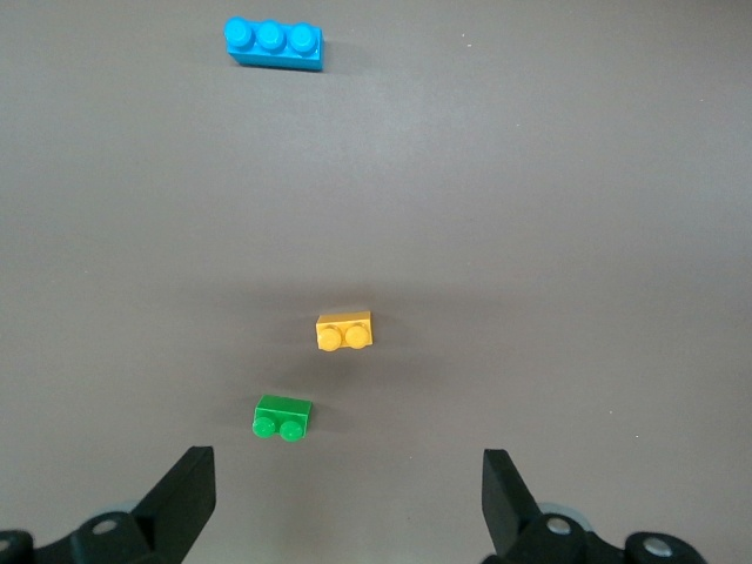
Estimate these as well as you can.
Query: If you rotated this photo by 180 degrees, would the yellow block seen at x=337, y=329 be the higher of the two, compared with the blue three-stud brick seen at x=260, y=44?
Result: yes
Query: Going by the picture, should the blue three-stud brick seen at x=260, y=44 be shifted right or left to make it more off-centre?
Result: left
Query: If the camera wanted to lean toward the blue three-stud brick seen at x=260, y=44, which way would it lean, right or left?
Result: left
